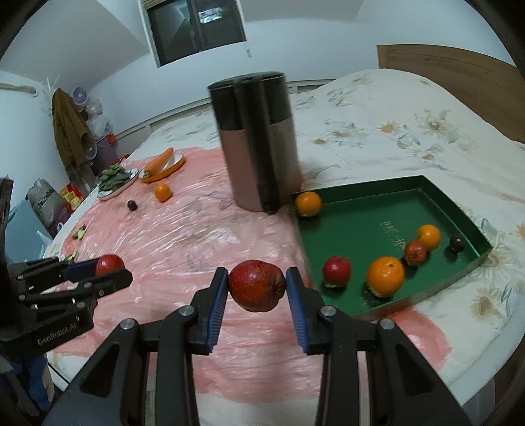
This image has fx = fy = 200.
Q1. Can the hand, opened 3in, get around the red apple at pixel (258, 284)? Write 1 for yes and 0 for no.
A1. 1

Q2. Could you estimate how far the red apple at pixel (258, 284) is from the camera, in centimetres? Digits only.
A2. 10.1

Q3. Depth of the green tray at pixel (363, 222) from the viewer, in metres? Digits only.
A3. 0.280

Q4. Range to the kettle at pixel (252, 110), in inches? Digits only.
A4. 8.1

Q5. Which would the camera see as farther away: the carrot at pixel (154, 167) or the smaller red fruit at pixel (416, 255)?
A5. carrot

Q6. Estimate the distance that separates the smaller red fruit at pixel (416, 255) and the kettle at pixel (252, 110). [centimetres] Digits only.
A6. 26.1

